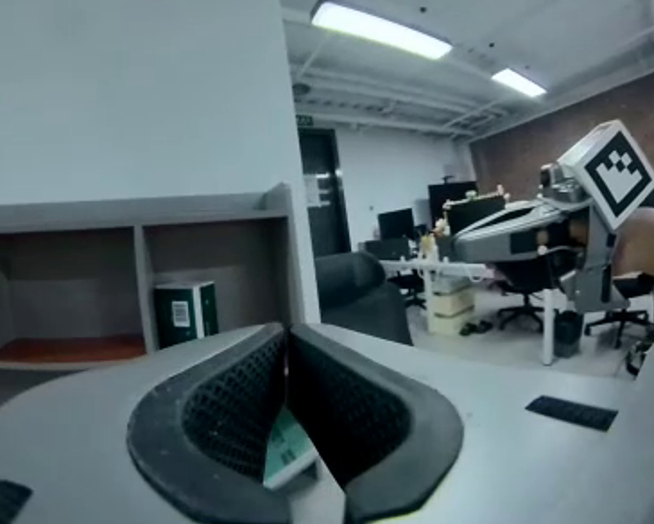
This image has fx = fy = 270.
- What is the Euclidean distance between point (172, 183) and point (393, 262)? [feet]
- 10.1ft
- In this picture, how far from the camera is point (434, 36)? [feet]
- 5.0ft
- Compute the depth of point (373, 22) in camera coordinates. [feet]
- 4.2ft
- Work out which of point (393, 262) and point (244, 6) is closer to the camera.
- point (244, 6)
